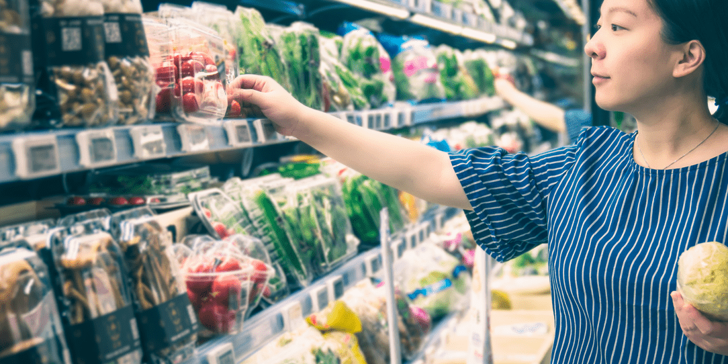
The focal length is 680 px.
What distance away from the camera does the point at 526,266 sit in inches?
162

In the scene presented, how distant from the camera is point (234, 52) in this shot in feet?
5.53

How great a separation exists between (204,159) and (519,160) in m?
1.28

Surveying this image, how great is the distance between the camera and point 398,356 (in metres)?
1.99

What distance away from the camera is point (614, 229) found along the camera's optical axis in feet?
4.49

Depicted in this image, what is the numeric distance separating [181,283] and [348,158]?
1.53ft

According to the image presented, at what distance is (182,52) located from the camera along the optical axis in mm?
1452

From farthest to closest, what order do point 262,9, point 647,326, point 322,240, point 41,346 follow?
point 262,9 → point 322,240 → point 647,326 → point 41,346

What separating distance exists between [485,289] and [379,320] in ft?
1.52

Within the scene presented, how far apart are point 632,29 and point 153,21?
981 mm

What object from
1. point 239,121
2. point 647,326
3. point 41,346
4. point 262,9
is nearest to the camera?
point 41,346

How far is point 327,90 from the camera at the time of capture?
224 cm

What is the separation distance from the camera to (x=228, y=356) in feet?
4.88

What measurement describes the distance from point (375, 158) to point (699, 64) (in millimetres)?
728

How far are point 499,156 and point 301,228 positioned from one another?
715mm

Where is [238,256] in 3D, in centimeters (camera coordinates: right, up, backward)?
(-29, -18, -165)

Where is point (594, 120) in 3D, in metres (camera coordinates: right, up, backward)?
(1.01, 0.27, -2.92)

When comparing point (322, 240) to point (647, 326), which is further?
point (322, 240)

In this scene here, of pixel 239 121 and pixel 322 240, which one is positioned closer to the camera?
pixel 239 121

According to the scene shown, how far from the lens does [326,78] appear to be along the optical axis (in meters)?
2.26

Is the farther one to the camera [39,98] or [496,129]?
[496,129]

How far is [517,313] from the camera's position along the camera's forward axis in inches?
129

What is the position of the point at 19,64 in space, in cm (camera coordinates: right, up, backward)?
(-49, 17, -101)
